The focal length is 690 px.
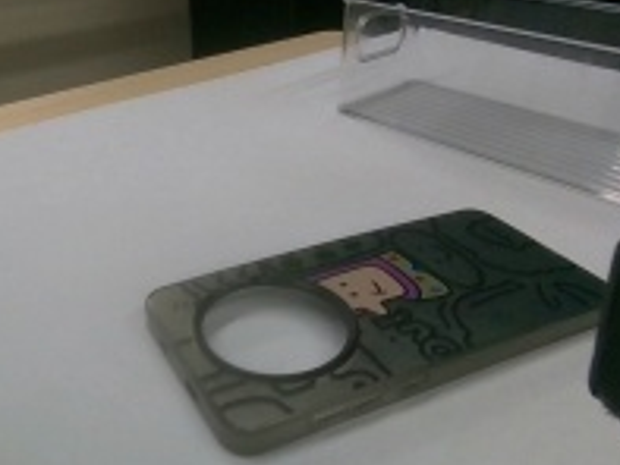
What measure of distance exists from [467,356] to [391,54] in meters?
0.23

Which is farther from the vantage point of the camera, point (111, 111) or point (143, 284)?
point (111, 111)

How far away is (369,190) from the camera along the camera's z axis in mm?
358

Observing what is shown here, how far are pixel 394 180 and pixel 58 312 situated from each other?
193mm

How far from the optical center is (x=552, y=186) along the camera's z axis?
37.5 centimetres

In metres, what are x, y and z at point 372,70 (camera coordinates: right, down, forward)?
(0.036, -0.098, 0.424)

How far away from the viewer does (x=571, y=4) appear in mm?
431

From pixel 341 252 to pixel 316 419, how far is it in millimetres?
88

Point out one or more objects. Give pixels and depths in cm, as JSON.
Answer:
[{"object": "bin", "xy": [602, 98], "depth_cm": 34.8}, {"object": "case", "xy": [379, 315], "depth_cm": 24.4}]

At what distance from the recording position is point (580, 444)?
8.60 inches

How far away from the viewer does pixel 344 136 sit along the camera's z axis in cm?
41.7

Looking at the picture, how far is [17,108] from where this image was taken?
485mm

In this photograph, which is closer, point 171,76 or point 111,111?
point 111,111

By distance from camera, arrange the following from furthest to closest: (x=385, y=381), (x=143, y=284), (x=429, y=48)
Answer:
(x=429, y=48)
(x=143, y=284)
(x=385, y=381)

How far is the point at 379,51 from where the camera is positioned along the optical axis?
0.42 metres

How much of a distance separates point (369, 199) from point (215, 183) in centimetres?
7.9

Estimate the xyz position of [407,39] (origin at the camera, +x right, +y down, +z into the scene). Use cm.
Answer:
(5.4, -11.1, 40.2)

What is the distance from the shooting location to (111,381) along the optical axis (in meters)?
0.22
